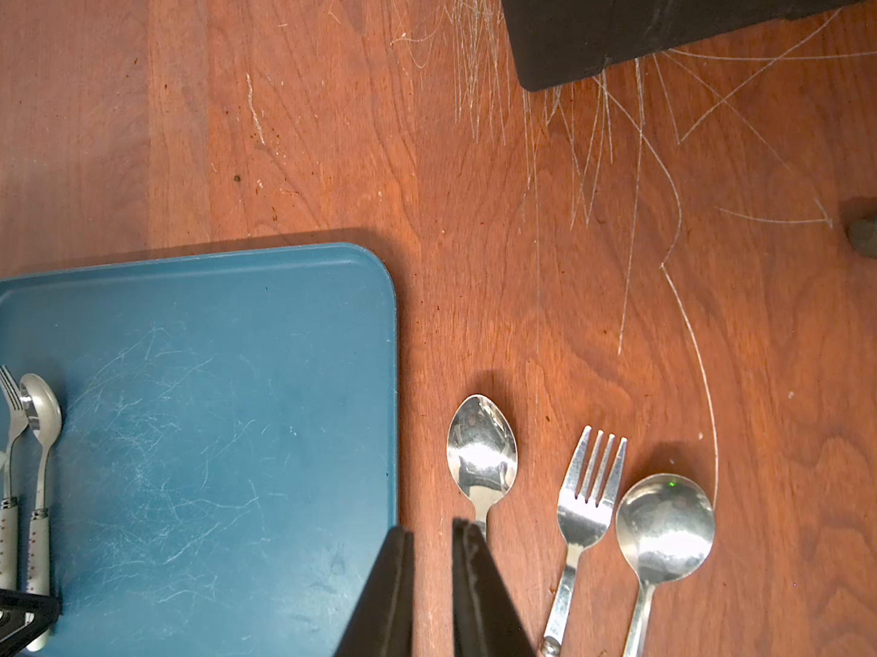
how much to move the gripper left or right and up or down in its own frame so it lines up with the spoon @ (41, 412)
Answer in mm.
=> The alignment correction needed for the spoon @ (41, 412) in the gripper frame is 289 millimeters to the left and 99 millimeters down.
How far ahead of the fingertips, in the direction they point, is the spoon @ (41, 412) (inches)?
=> Still 6.7 inches.
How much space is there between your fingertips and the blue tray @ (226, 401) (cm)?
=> I'd put it at 21.0 centimeters.
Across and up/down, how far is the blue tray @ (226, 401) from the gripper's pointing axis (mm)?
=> Move the gripper 136 millimeters to the left and 70 millimeters down.
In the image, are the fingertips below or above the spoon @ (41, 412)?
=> In the image, the fingertips are below the spoon @ (41, 412).
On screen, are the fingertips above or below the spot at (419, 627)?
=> In the image, the fingertips are above the spot at (419, 627).
